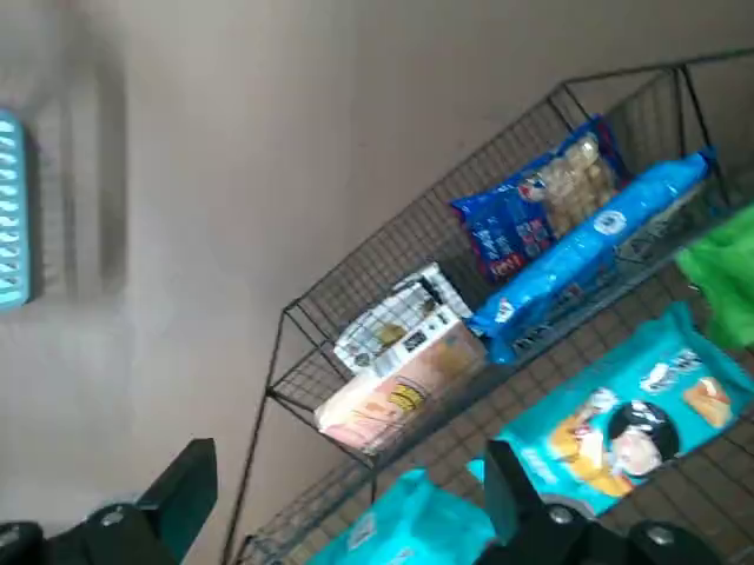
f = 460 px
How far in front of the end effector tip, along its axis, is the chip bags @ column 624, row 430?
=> 1.5 in
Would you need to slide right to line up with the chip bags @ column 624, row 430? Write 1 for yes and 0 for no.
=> 1
